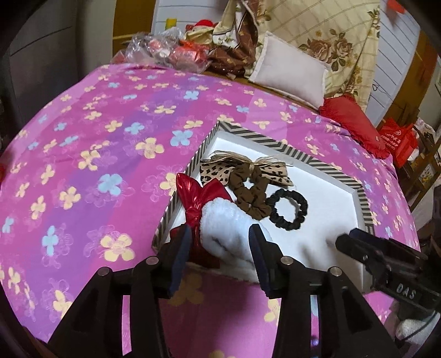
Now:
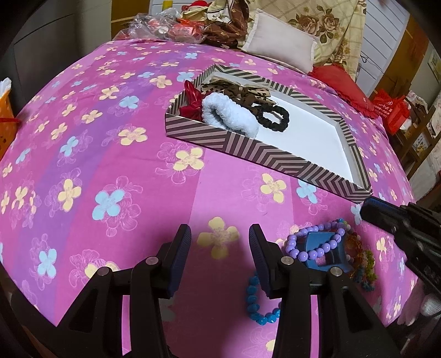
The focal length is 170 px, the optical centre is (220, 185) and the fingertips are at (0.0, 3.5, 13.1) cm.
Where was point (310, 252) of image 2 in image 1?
out of view
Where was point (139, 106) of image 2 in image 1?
[123, 193]
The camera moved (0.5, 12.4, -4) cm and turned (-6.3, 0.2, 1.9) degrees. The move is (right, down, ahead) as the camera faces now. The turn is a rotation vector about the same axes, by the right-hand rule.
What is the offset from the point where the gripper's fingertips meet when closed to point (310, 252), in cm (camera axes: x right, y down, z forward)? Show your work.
Same point in image 1: out of view, so can't triangulate
Depth: about 13.4 cm
Right of the camera: about 8.4 cm
Down from the camera: about 6.3 cm
From the fingertips = (right, down, depth) - fingertips = (8.4, 6.3, 13.4) - (0.0, 3.5, 13.1) = (8.4, 2.8, 0.3) cm
Would the fingertips close on that exact spot? no
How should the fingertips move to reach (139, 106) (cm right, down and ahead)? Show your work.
Same point in image 1: (123, 193)
Lens distortion: too large to triangulate
Depth: about 23.7 cm
Right of the camera: about -13.4 cm
Down from the camera: about -13.0 cm
From the fingertips = (right, down, depth) - fingertips = (-13.4, -13.0, 23.7) - (0.0, 3.5, 13.1) = (-13.4, -16.5, 10.6) cm
Would the fingertips close on that exact spot? no
